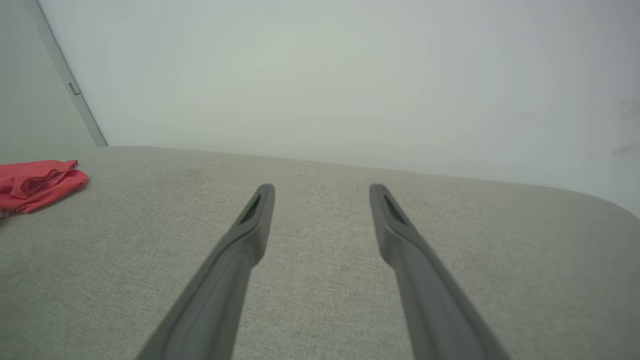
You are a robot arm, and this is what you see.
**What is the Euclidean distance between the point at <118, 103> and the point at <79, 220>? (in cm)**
55 centimetres

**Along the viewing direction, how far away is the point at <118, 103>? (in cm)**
71 centimetres

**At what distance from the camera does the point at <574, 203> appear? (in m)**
0.34 metres

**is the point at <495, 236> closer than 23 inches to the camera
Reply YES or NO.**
YES

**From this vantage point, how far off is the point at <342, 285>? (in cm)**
23 centimetres

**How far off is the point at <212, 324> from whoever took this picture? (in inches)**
2 inches

